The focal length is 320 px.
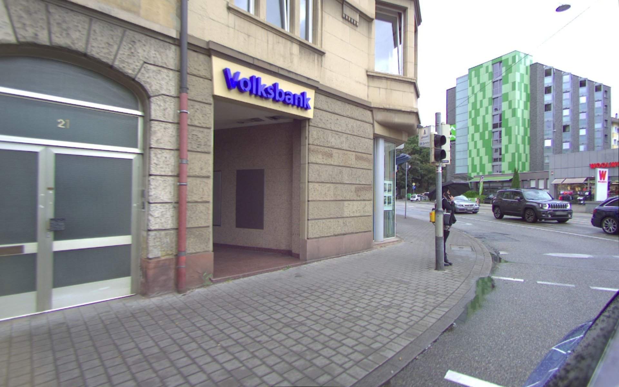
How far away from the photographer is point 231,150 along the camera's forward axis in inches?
322

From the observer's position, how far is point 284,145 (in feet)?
24.7

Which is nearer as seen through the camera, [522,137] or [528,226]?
[528,226]

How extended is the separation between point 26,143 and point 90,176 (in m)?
0.76

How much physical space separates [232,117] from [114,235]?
11.9 feet

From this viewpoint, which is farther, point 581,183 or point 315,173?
point 581,183

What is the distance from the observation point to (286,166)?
748cm

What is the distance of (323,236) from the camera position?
7.05 m

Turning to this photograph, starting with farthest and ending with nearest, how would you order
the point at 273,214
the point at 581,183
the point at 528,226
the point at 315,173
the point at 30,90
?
the point at 581,183
the point at 528,226
the point at 273,214
the point at 315,173
the point at 30,90

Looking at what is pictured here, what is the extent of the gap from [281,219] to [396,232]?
555 cm

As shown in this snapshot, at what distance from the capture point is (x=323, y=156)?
7081 mm

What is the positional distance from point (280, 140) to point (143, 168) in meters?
3.44

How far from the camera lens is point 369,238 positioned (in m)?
8.25

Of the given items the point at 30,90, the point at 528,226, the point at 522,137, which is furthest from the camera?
the point at 522,137

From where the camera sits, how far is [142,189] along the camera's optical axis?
188 inches

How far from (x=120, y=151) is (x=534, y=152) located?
193ft

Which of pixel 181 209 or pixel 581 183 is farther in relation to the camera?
pixel 581 183

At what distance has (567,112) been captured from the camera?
51.9m

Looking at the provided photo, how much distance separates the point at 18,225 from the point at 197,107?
8.84ft

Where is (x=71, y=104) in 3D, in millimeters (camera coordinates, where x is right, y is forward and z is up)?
(-3057, 4180, 1080)

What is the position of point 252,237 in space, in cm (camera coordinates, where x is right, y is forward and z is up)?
(-130, 787, -112)

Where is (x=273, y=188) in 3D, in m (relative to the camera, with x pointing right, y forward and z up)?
(-0.75, 7.61, 0.04)

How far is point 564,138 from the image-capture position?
5189 cm
